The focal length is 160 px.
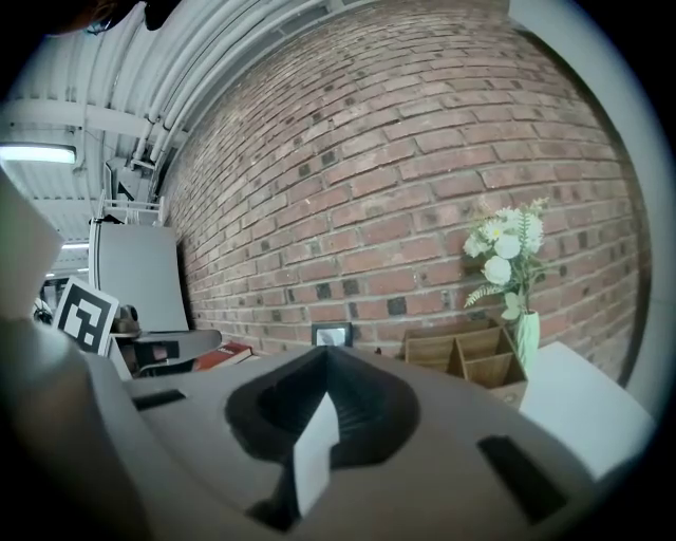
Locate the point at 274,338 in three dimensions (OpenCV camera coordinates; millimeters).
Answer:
(-195, 237, 514)

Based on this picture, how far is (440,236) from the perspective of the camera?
0.944 ft

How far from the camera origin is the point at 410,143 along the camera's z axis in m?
0.29

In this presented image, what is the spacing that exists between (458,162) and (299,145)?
17.11 inches

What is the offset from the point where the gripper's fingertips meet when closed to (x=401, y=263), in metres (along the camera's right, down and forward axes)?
(0.162, -0.068, 0.221)

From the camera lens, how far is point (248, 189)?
522 mm

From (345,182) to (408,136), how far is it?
0.621ft

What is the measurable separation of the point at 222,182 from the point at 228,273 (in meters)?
0.43

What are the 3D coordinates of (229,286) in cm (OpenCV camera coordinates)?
(-42.5, 6.9, 60.9)

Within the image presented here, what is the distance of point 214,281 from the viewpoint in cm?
67.0

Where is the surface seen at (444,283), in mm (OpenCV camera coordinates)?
(237, 28, 291)

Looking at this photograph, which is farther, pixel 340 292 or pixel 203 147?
pixel 203 147

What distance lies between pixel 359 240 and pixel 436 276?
0.615 feet

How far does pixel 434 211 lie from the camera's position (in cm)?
28.8

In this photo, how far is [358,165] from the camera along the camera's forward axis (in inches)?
13.67

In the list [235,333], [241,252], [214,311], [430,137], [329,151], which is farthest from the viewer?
[214,311]

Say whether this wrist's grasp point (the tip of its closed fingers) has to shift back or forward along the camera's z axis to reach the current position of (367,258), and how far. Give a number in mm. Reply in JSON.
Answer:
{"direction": "forward", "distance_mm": 254}

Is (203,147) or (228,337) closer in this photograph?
(228,337)

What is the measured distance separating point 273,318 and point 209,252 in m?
0.51

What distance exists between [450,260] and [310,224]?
1.136 ft

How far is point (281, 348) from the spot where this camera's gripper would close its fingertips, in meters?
0.48

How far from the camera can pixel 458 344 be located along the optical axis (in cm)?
21.9

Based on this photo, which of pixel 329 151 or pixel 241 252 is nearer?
pixel 329 151

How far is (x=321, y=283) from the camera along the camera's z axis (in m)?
0.42

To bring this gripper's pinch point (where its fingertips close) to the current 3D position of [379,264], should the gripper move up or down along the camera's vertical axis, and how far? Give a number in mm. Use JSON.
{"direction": "up", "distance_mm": 66}

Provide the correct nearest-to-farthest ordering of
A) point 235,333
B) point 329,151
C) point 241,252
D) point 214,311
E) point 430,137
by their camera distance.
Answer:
point 430,137 → point 329,151 → point 241,252 → point 235,333 → point 214,311

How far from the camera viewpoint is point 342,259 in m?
0.39
